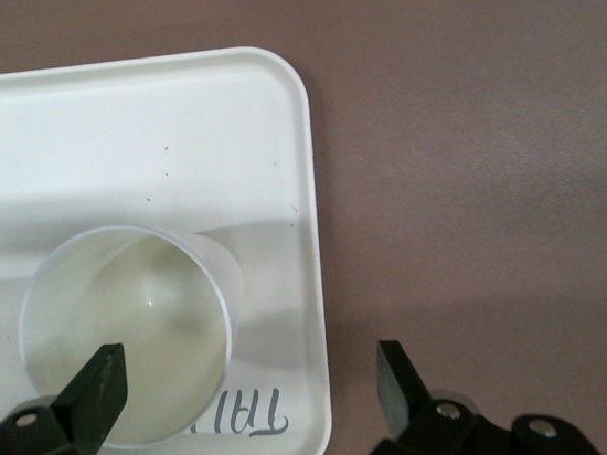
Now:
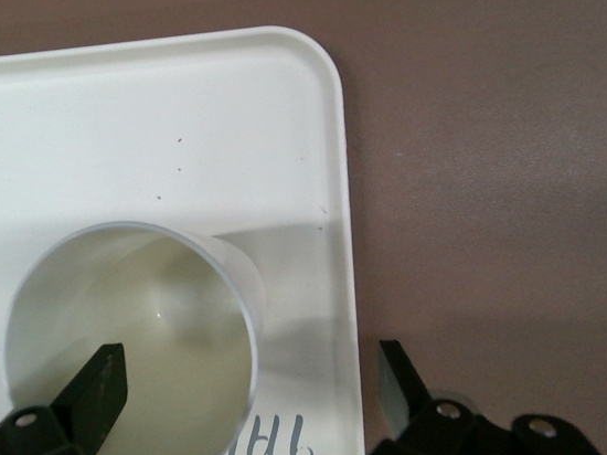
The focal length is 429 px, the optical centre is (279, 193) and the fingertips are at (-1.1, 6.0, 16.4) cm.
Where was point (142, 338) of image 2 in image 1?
[136, 326]
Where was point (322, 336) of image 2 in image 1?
[294, 321]
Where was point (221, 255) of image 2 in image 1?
[203, 252]
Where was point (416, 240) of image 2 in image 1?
[376, 234]
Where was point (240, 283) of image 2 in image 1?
[219, 276]
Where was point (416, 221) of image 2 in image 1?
[376, 217]
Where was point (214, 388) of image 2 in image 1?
[199, 365]
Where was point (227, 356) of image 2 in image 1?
[209, 339]
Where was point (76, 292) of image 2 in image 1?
[78, 287]
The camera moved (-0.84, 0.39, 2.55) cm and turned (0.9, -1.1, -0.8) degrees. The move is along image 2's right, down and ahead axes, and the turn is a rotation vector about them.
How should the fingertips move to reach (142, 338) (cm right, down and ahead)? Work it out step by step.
Same point in image 1: (136, 326)
Lens distortion: small
With the camera's turn undone = (136, 326) rotated by (-0.9, 1.1, 0.8) degrees = (143, 331)
Disparity in y = 331 − 338 = -7 px, too small to triangulate
Estimated depth ≈ 18.5 cm
Right of the camera = (x − centre x) × depth ÷ focal length = (142 − 279) × 18.5 ÷ 429 = -5.9 cm
Down from the camera = (y − centre y) × depth ÷ focal length = (338 − 193) × 18.5 ÷ 429 = 6.3 cm
From the fingertips = (right, down, depth) − fingertips = (-5.9, 6.3, 18.5) − (-1.1, 6.0, 16.4) = (-4.8, 0.3, 2.1) cm
Between the fingers? no
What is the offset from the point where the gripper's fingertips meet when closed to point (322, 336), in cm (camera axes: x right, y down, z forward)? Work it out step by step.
Same point in image 1: (294, 321)
Lens distortion: small
With the camera's turn undone = (294, 321) rotated by (-0.9, 1.1, 0.8) degrees = (300, 329)
Disparity in x = 300 − 322 = -22 px
Pixels from centre = 300 − 279 = 21 px
Depth = (focal length × move right − pixels from centre × move ahead) ÷ disparity = (429 × (-0.84) − 21 × 2.55) ÷ (-22) = (-360.36 − 53.55) ÷ (-22) = -413.91 ÷ (-22) = 18.8 cm
Right of the camera = (x − centre x) × depth ÷ focal length = (322 − 279) × 18.8 ÷ 429 = 1.9 cm
Down from the camera = (y − centre y) × depth ÷ focal length = (336 − 193) × 18.8 ÷ 429 = 6.3 cm
From the fingertips = (right, down, depth) − fingertips = (1.9, 6.3, 18.8) − (-1.1, 6.0, 16.4) = (3.0, 0.3, 2.4) cm
Between the fingers? no
